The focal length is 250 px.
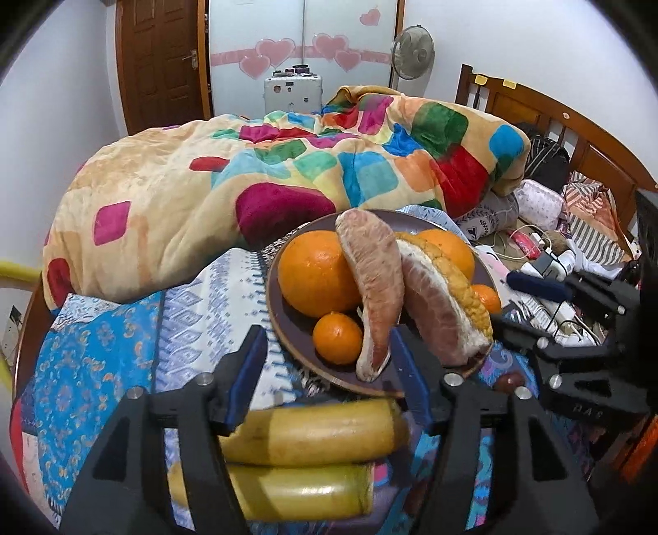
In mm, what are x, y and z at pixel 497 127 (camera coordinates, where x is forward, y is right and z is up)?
(422, 387, 317)

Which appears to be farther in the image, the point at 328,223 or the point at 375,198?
the point at 375,198

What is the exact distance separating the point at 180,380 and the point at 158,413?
0.115 m

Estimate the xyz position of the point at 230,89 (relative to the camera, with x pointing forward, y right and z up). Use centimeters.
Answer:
(140.5, -71.7, 127.6)

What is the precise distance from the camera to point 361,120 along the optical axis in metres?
0.761

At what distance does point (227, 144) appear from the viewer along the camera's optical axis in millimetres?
579

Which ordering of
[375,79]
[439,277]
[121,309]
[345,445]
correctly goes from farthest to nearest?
[375,79]
[121,309]
[439,277]
[345,445]

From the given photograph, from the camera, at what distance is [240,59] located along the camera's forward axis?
49.86 inches

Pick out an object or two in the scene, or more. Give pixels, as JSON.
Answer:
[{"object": "patterned cloth", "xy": [103, 354]}]

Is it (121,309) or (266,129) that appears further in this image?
(266,129)

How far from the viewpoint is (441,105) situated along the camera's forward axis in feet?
1.693

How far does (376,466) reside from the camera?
0.374 ft

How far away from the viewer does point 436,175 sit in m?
0.480

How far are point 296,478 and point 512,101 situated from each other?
1.575 meters

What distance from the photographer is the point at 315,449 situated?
100 mm

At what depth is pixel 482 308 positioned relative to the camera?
0.429 feet

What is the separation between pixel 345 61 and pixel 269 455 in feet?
7.159

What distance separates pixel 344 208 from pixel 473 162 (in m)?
0.323
